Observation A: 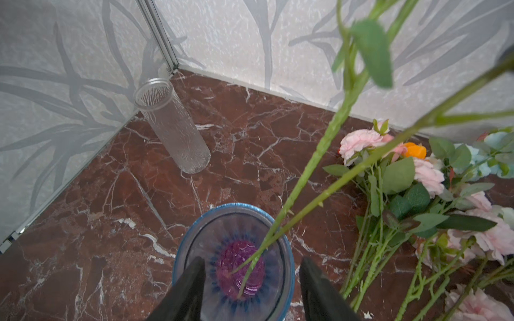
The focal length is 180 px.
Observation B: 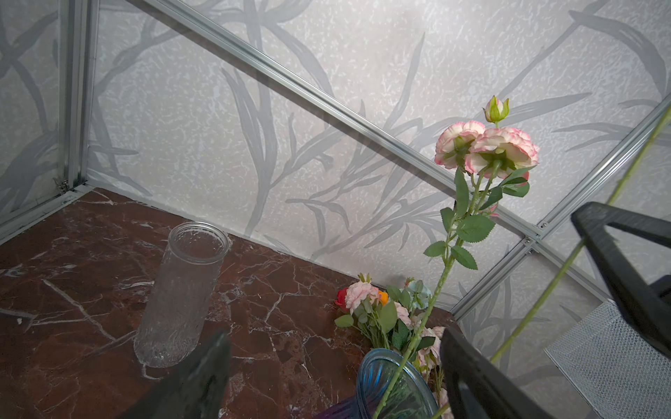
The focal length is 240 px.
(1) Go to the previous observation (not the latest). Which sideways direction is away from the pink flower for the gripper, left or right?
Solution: Left
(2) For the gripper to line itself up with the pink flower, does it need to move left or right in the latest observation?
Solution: Right
